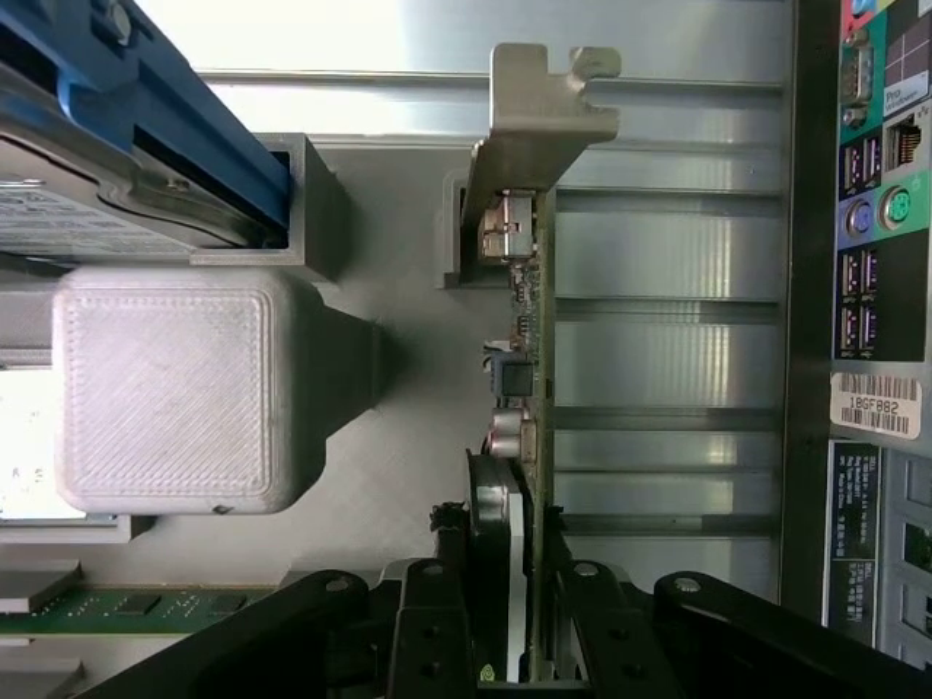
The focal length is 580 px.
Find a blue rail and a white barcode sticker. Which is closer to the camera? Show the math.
Blue rail: at (127, 88), depth ~ 8.2 cm
White barcode sticker: at (875, 404), depth ~ 17.3 cm
Compare the depths: 8.2 < 17.3
Closer to the camera: blue rail
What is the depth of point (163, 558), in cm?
20.2
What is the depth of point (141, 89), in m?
0.086
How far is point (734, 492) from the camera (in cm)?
21.0
